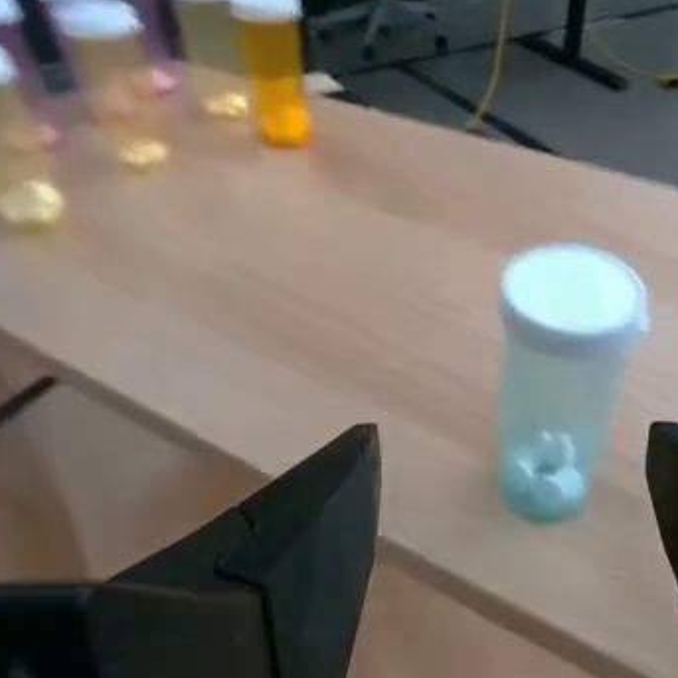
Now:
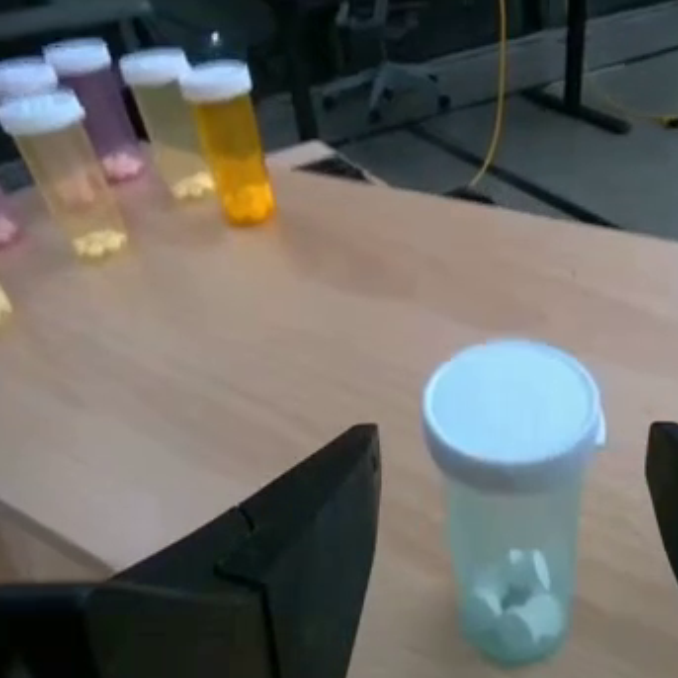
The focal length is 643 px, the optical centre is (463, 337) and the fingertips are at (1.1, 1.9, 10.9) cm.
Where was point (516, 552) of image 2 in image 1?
[548, 434]
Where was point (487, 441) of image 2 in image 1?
[552, 313]
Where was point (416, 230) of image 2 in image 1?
[446, 163]
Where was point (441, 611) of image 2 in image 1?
[481, 477]
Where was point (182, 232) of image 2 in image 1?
[218, 148]
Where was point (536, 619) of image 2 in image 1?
[565, 484]
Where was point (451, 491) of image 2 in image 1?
[514, 359]
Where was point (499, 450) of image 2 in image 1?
[561, 320]
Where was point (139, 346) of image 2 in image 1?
[192, 249]
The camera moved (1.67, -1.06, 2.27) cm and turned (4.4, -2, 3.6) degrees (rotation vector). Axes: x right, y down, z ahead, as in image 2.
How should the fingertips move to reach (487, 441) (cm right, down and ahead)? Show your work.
Same point in image 1: (552, 313)
Lens distortion: small
Without the rotation = (552, 313) rotated by (-4.4, 2, -3.6) degrees = (575, 356)
Parallax in x = 575 − 487 = 88 px
Pixels from centre = 575 − 463 = 112 px
Depth = (focal length × move right − pixels from centre × move ahead) ÷ parallax = (643 × 1.67 − 112 × 2.27) ÷ 88 = (1073.81 − 254.24) ÷ 88 = 819.57 ÷ 88 = 9.3 cm
Right of the camera = (x − centre x) × depth ÷ focal length = (487 − 463) × 9.3 ÷ 643 = 0.3 cm
Down from the camera = (y − centre y) × depth ÷ focal length = (441 − 337) × 9.3 ÷ 643 = 1.5 cm
From the fingertips = (right, down, depth) − fingertips = (0.3, 1.5, 9.3) − (1.1, 1.9, 10.9) = (-0.8, -0.4, -1.6) cm
Between the fingers? yes
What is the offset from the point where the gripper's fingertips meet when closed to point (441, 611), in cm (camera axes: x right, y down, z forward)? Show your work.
Same point in image 1: (481, 477)
Lens distortion: small
Without the rotation = (481, 477) rotated by (-4.4, 2, -3.6) degrees = (515, 528)
Parallax in y = 528 − 611 = -83 px
Pixels from centre = 528 − 337 = 191 px
Depth = (focal length × move down − pixels from centre × move ahead) ÷ parallax = (643 × (-1.06) − 191 × 2.27) ÷ (-83) = (-681.58 − 433.57) ÷ (-83) = -1115.15 ÷ (-83) = 13.4 cm
Right of the camera = (x − centre x) × depth ÷ focal length = (441 − 463) × 13.4 ÷ 643 = -0.5 cm
Down from the camera = (y − centre y) × depth ÷ focal length = (611 − 337) × 13.4 ÷ 643 = 5.7 cm
From the fingertips = (right, down, depth) − fingertips = (-0.5, 5.7, 13.4) − (1.1, 1.9, 10.9) = (-1.6, 3.8, 2.5) cm
Between the fingers? no
